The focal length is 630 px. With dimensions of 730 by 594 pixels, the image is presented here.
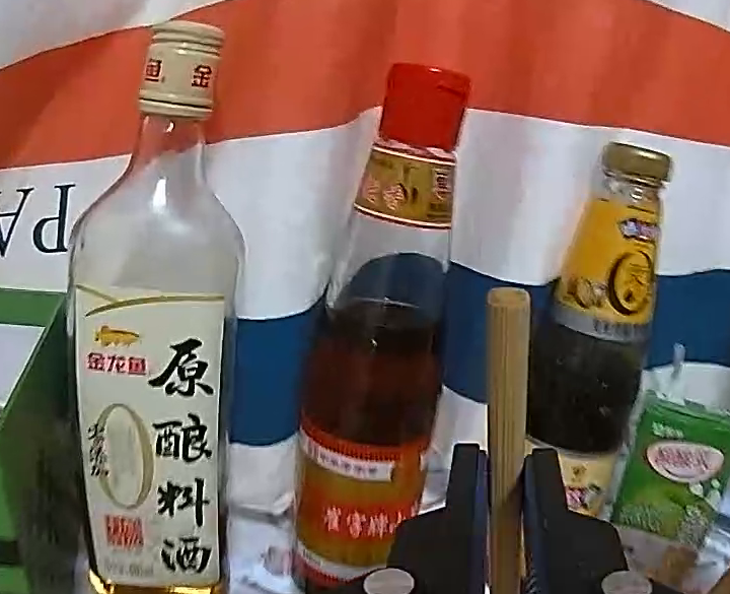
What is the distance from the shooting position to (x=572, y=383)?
273mm

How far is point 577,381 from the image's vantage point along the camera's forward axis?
0.893 ft

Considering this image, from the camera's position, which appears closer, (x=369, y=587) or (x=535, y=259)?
(x=369, y=587)

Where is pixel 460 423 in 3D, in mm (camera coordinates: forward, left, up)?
(310, -48, -64)

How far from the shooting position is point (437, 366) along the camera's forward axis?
270mm

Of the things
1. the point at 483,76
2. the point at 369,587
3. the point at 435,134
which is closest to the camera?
the point at 369,587

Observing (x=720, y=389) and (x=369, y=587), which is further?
(x=720, y=389)

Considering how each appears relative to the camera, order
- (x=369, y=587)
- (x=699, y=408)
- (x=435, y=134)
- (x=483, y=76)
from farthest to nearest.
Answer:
1. (x=699, y=408)
2. (x=483, y=76)
3. (x=435, y=134)
4. (x=369, y=587)

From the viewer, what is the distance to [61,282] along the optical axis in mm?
282

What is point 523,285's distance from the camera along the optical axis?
0.924 ft

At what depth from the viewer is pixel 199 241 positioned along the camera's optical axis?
0.222 m

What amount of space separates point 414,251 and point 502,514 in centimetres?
15.2

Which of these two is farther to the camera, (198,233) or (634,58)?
(634,58)

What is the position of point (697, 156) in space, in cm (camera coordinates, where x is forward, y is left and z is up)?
(29.2, -17.4, 7.6)

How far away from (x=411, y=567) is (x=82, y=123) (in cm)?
26.6

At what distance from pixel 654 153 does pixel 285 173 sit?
0.163 meters

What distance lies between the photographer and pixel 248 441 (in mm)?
286

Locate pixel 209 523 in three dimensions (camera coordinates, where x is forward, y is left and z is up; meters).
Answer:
(0.250, 0.070, -0.095)

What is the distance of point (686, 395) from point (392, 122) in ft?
0.845

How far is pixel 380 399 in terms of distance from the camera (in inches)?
10.16

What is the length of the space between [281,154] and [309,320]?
2.81 inches

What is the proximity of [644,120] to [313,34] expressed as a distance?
0.522 feet

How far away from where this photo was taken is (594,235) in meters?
0.266
